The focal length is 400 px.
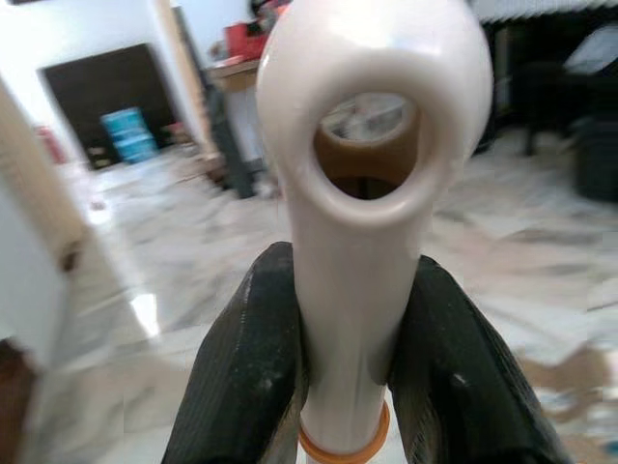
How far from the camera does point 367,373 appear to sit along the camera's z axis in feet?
0.25

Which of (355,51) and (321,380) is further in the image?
(321,380)

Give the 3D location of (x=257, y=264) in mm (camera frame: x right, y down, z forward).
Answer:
(-12, 7, 84)

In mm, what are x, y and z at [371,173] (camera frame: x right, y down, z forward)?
(9, -10, 65)

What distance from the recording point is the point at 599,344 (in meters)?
0.93

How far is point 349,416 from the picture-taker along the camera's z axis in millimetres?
87

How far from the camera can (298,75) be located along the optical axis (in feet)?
0.20

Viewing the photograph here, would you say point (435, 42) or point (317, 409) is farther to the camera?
point (317, 409)

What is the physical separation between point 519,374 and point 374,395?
0.099 feet

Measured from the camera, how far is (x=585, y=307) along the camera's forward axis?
1.02m

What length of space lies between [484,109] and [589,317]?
1163 millimetres

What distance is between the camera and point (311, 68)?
0.06 metres

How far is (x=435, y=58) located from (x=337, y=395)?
65 millimetres

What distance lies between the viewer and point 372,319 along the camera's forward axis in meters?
0.07

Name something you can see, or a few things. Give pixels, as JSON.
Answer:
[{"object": "cream broom handle", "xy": [355, 193]}]

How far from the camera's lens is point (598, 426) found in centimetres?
78.7

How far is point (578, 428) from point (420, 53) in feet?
3.32
